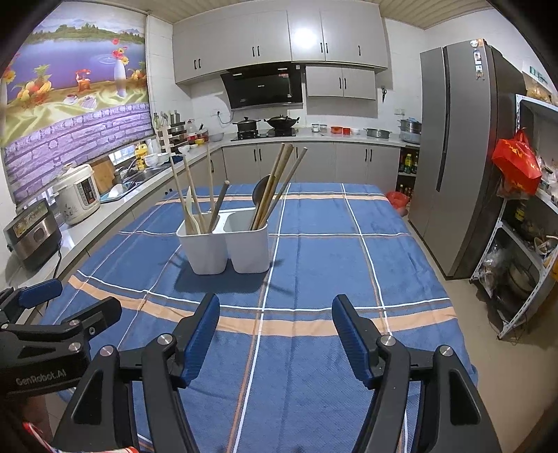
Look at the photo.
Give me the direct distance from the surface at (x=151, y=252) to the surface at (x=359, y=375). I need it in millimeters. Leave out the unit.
503

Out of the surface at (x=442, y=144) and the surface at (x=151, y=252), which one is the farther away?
surface at (x=442, y=144)

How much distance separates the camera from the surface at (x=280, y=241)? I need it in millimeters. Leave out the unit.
454

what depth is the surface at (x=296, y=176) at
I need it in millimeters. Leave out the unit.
2266

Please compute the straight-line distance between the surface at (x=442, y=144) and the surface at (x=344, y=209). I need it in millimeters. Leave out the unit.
1436

